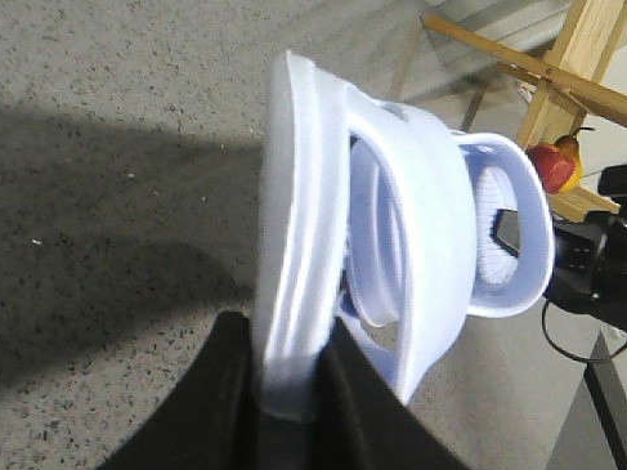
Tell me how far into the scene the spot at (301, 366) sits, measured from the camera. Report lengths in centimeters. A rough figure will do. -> 10
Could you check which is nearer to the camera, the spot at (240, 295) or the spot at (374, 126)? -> spot at (374, 126)
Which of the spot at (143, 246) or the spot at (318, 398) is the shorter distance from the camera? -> spot at (318, 398)
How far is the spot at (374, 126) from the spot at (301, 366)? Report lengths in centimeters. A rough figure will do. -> 6
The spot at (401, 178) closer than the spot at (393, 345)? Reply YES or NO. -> YES
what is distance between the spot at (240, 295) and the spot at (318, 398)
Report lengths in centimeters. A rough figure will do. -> 27
